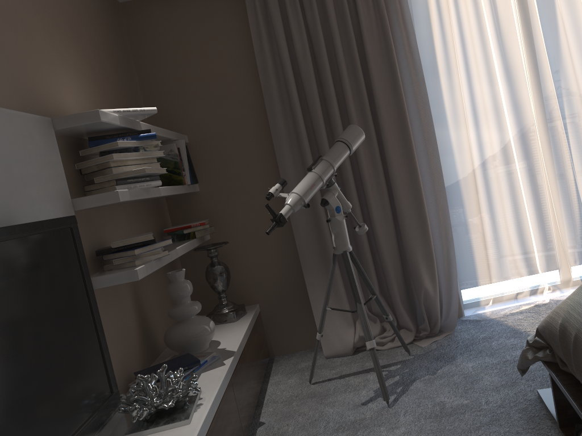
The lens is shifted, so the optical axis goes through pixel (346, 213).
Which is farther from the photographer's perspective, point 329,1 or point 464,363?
point 329,1

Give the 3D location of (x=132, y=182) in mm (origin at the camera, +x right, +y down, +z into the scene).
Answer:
(-947, -135, 2214)

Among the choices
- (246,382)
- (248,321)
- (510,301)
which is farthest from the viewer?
(510,301)

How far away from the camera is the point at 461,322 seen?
11.1 ft

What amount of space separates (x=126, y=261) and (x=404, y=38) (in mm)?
2152

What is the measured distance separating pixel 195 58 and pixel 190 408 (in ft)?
7.45

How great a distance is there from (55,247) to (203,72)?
200cm

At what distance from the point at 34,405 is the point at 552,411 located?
1856 mm

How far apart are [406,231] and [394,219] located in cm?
17

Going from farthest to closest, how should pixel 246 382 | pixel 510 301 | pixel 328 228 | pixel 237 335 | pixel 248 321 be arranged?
pixel 510 301 > pixel 328 228 > pixel 248 321 > pixel 237 335 > pixel 246 382

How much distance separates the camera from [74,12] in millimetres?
2487

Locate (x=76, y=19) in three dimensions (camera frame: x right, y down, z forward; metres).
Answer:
(-1.34, -0.97, 2.50)

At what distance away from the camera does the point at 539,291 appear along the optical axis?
3.42 m

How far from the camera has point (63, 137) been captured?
2121mm

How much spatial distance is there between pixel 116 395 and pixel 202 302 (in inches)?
65.7

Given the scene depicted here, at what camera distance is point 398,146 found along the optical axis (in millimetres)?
3211

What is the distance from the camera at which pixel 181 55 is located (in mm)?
3259

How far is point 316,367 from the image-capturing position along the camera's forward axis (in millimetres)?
3102

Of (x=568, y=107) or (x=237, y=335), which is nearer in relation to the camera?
(x=237, y=335)

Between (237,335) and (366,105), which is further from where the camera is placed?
(366,105)

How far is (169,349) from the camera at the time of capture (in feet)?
9.00

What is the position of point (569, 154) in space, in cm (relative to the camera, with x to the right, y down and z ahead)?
(149, -39, 335)

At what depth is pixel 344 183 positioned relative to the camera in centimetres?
323
